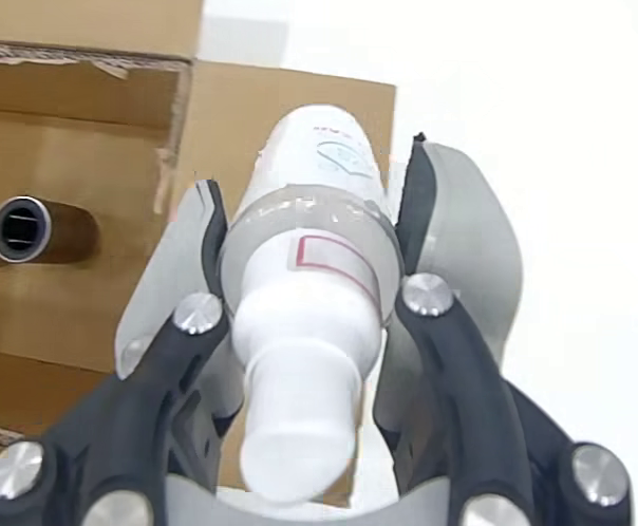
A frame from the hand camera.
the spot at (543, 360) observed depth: 413 mm.
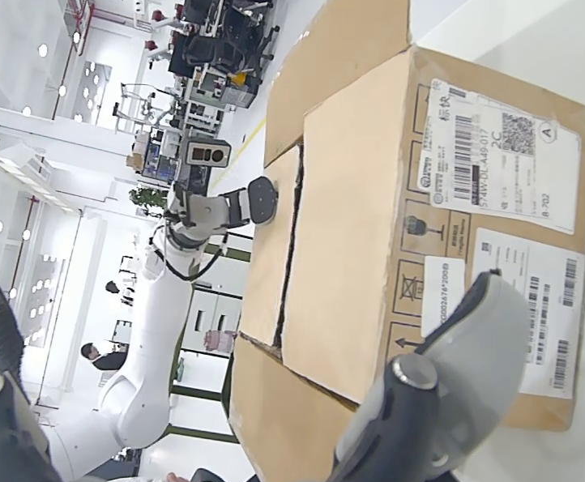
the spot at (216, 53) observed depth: 4329 mm.
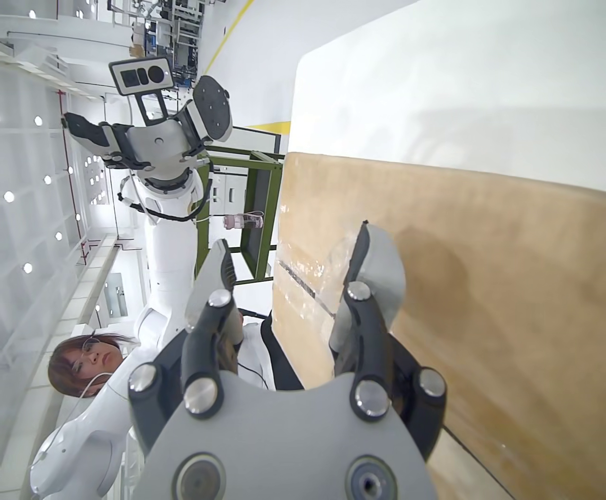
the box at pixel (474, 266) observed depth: 90 mm.
